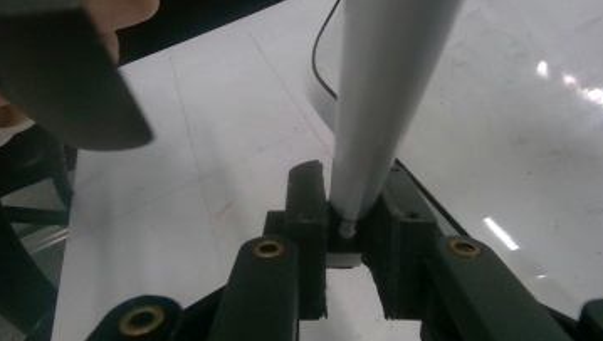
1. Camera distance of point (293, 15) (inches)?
16
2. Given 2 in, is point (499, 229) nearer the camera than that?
No.
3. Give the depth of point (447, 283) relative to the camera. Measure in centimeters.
6
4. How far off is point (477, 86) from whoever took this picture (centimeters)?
17
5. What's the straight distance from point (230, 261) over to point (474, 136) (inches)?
6
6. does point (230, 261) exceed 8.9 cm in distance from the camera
Yes.
